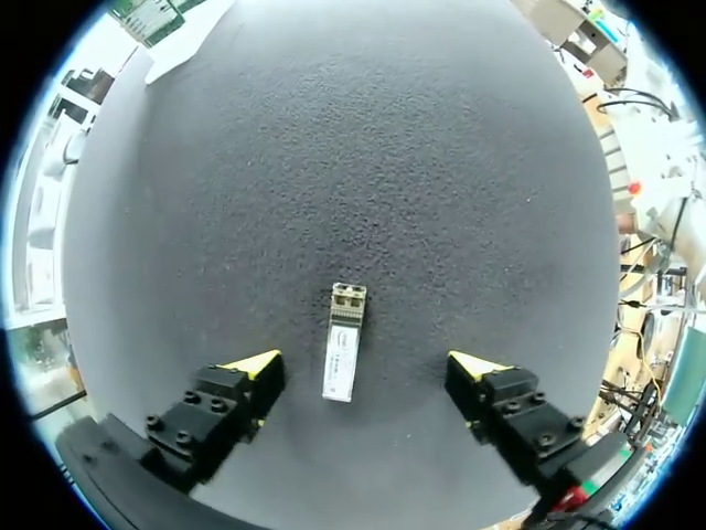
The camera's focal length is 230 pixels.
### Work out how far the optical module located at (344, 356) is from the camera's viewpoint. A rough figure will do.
9 centimeters

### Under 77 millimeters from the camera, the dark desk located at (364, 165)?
no

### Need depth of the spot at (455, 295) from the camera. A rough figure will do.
10 centimeters

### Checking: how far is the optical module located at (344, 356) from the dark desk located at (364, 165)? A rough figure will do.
9 centimeters

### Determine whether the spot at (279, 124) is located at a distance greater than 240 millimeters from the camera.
no

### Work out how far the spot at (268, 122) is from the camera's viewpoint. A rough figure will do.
10 centimeters

